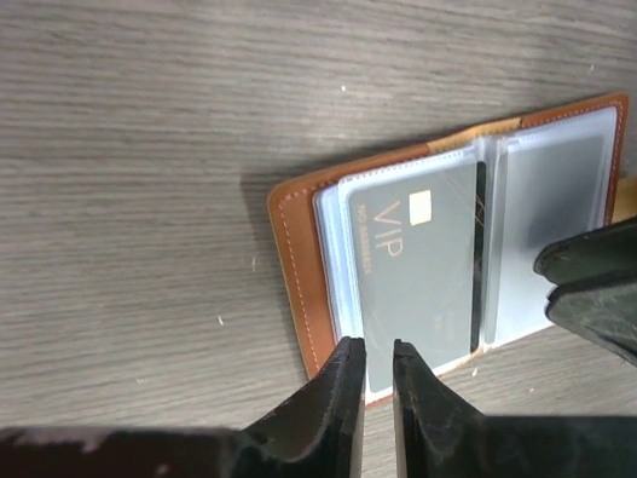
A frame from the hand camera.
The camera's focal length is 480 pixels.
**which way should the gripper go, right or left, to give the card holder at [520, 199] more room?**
left

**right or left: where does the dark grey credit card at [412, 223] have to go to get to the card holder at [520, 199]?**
right

